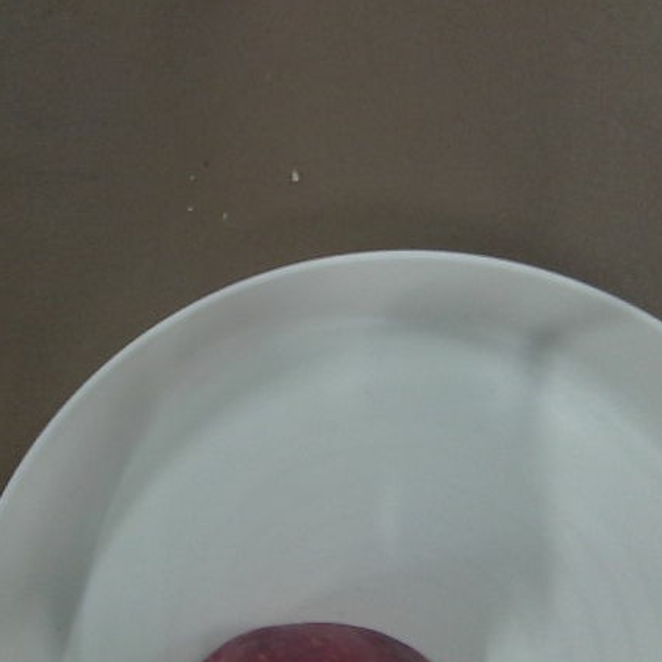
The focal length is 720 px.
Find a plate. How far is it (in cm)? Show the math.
Position in the image: (458, 455)
Edge pixels: (348, 256), (348, 622)
Apparent span = 622 - 256 = 366 px
Real span: about 7.9 cm
Distance from the camera = focal length * real span / apparent span = 720 * 7.9 / 366 = 15.5 cm
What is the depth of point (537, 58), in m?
0.172
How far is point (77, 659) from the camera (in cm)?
15.9
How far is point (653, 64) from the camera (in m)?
0.170
